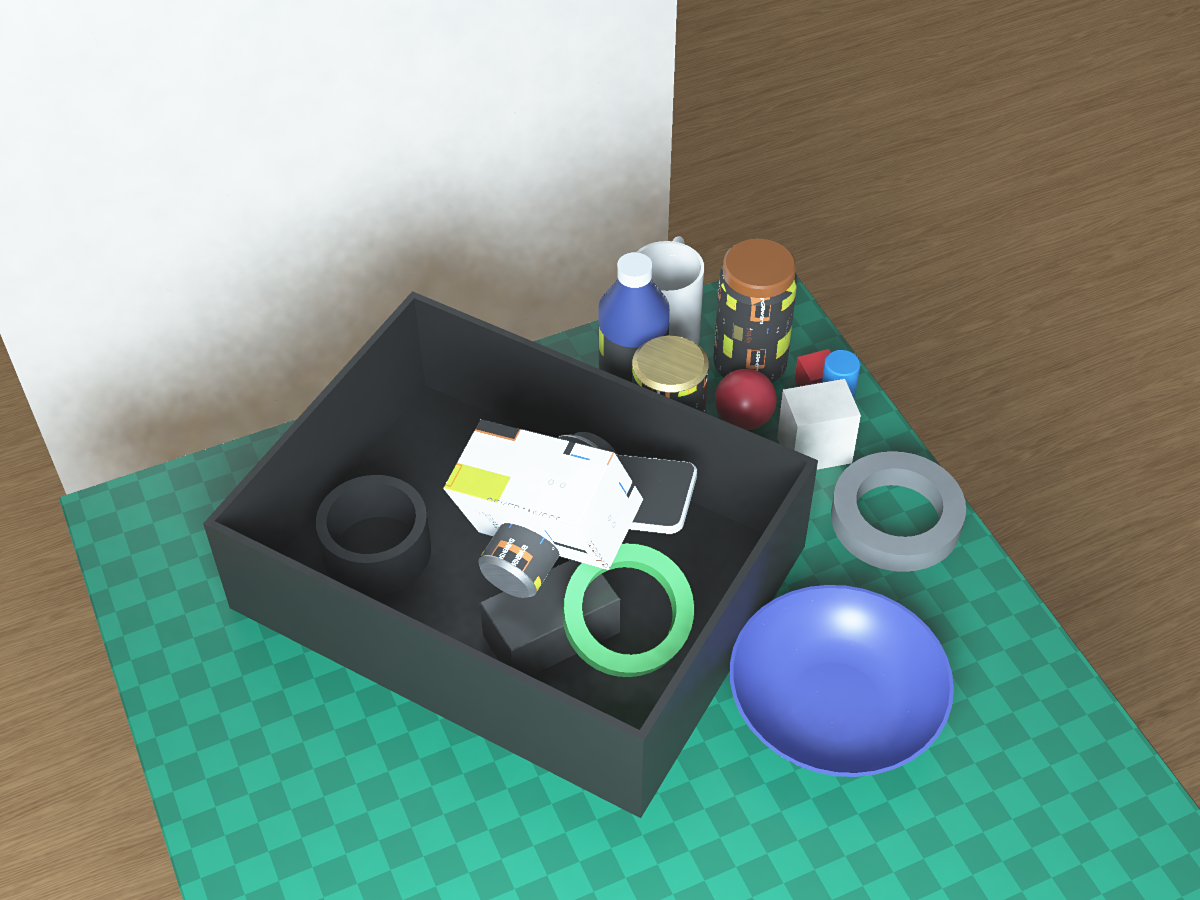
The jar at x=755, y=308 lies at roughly 1.48 m from the camera.
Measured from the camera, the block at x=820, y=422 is 1.45 m away.
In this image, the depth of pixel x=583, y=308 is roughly 2.04 m.
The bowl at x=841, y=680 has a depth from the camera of 1.35 m.
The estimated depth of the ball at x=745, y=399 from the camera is 1.49 m.
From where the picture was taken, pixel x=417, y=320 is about 1.50 m away.
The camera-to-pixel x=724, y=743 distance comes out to 1.32 m.
